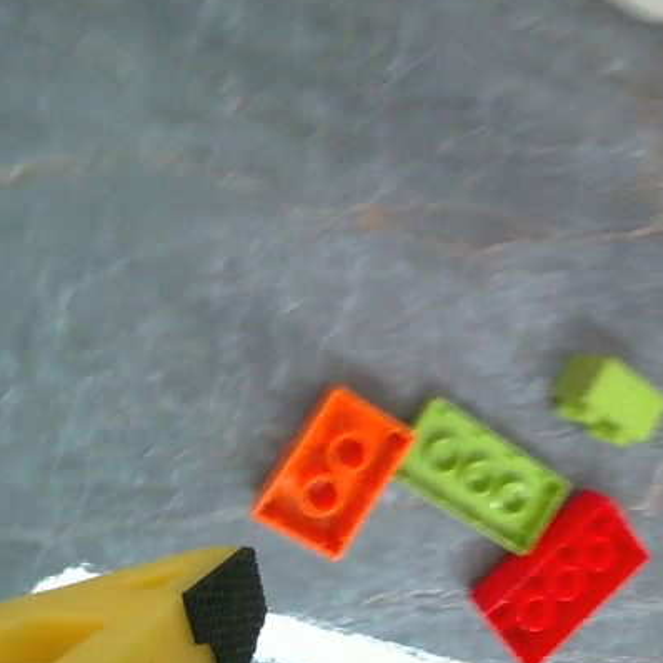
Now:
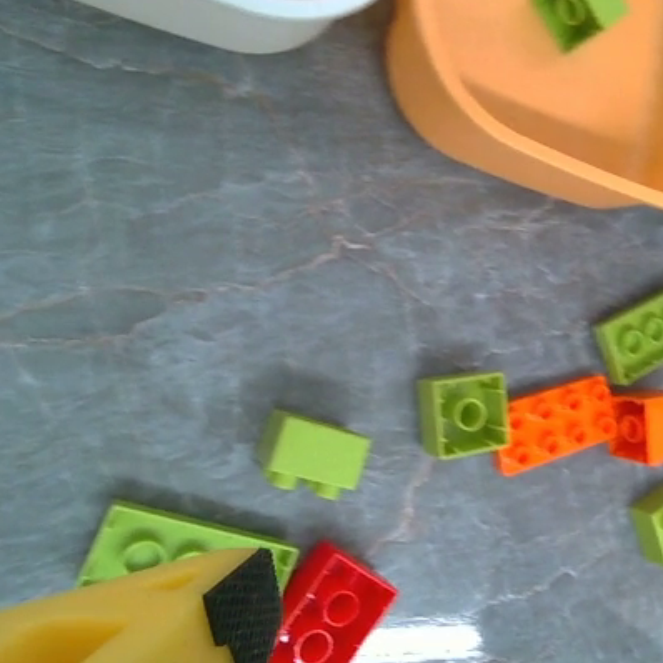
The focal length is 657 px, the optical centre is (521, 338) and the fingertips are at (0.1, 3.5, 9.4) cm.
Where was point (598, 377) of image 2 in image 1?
out of view
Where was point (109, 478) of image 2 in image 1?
[435, 375]
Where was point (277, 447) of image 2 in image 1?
[592, 381]
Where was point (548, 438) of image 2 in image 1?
out of view
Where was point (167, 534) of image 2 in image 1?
[464, 440]
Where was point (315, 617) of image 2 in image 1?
[574, 555]
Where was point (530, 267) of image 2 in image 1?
out of view
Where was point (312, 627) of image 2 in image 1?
[570, 563]
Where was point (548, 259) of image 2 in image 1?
out of view
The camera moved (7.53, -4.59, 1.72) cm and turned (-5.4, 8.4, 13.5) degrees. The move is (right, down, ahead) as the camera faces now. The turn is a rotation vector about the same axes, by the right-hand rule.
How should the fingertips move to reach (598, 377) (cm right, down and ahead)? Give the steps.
Match in image 1: out of view, so can't triangulate
Depth: about 31.8 cm
Right of the camera = (x - centre x) * depth / focal length = (598 - 521) * 31.8 / 657 = 3.7 cm
Down from the camera = (y - centre y) * depth / focal length = (377 - 338) * 31.8 / 657 = 1.9 cm
Offset = (right, down, depth) - fingertips = (3.7, 1.9, 31.8) - (0.1, 3.5, 9.4) = (3.6, -1.6, 22.4) cm
Between the fingers? no
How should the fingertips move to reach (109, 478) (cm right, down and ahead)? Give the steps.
Match in image 1: (435, 375)
Lens distortion: small
Without the rotation = (435, 375) rotated by (5.4, -8.4, -13.5) degrees = (340, 345)
Disparity in x = 340 - 109 = 231 px
Pixels from centre = 340 - 521 = -181 px
Depth = (focal length * move right - pixels from centre * move ahead) / disparity = (657 * 7.53 - (-181) * 1.72) / 231 = (4947.21 - (-311.32)) / 231 = 5258.53 / 231 = 22.8 cm
Right of the camera: about -14.5 cm
Down from the camera: about 4.9 cm
Offset = (right, down, depth) - fingertips = (-14.5, 4.9, 22.8) - (0.1, 3.5, 9.4) = (-14.6, 1.4, 13.4) cm
Between the fingers? no
